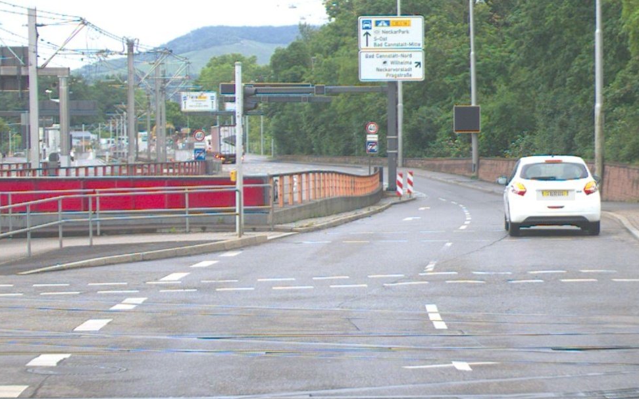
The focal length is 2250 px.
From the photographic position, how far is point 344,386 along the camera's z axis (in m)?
16.4

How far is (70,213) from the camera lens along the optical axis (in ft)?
151

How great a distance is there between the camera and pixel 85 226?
40362mm

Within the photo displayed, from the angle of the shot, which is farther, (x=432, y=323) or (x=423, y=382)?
(x=432, y=323)

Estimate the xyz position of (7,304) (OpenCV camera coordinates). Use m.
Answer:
(-3.37, 1.12, 24.57)

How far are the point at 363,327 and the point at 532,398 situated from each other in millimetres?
5922

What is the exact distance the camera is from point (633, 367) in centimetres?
1786

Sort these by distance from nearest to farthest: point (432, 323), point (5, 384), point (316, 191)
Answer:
point (5, 384), point (432, 323), point (316, 191)

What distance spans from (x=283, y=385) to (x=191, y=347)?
3525mm

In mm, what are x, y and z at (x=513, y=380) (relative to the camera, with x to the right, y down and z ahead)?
(1448, 1344, 16783)

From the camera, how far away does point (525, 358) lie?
18.4 meters

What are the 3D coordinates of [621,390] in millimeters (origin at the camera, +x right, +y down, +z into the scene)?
(2179, 1373, 16174)

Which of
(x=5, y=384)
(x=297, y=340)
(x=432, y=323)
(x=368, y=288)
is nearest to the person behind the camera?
(x=5, y=384)

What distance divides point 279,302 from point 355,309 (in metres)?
1.41

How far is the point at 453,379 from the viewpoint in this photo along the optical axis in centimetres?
1690

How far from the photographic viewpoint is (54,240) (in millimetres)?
38022

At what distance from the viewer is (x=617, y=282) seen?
26.8m

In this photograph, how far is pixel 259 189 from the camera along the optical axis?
42.4m

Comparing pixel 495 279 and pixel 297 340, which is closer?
pixel 297 340

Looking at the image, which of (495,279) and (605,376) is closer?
(605,376)

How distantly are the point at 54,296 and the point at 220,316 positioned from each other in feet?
12.6

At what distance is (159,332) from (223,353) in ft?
7.10

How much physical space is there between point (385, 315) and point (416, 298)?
101 inches
